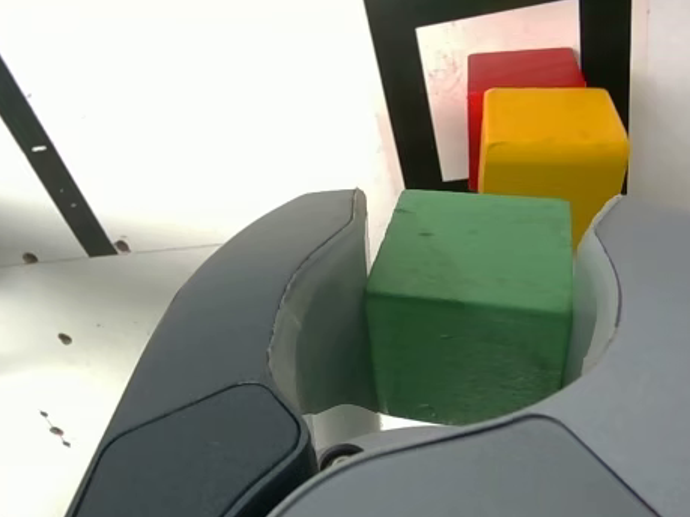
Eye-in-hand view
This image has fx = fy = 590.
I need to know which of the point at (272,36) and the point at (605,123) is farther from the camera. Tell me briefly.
The point at (272,36).
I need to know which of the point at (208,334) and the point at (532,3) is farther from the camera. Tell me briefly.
The point at (532,3).
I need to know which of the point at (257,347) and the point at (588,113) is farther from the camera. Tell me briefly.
The point at (588,113).
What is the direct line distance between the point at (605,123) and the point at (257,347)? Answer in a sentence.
It's about 128 mm.
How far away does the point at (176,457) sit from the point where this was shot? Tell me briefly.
Around 69 mm.
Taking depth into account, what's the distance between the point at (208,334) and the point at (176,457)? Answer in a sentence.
The distance is about 20 mm.
